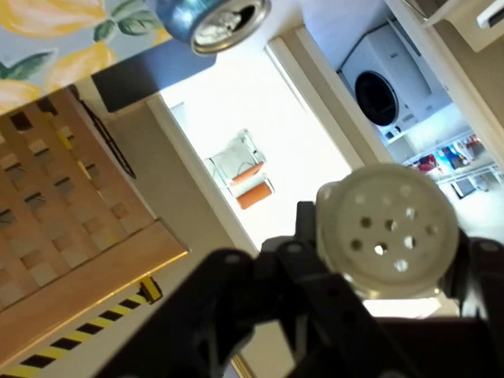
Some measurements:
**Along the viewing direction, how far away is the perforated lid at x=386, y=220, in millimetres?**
141 millimetres.

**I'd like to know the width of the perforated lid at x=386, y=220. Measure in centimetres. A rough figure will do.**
5 centimetres.

